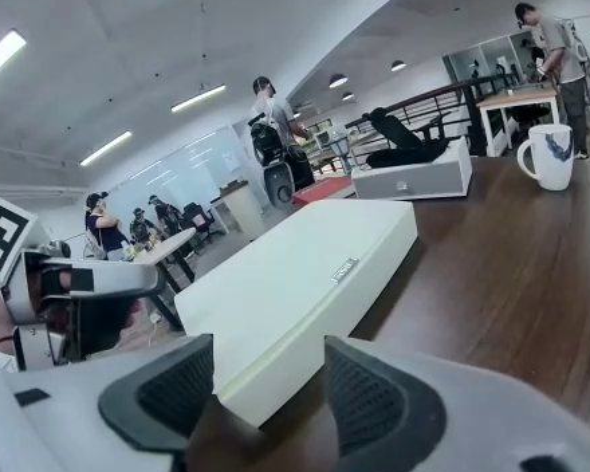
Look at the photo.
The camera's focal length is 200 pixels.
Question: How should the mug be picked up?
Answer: Grasp it by the handle or around its sides, and keep it upright in case there is something in it.

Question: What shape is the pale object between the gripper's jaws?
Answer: It is a flat rectangular box.

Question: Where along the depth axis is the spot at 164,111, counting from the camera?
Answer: 3718 mm

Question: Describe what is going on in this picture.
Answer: A gripper with dark textured pads is close to a pale box on a brown wooden table, with a mug and other items nearby. Behind it is a large indoor workspace with tables and ceiling lights. Several people are standing around the room, some wearing caps and backpacks.

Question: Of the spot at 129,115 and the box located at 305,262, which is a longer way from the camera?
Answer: The spot at 129,115

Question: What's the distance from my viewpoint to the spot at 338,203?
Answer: 371 mm

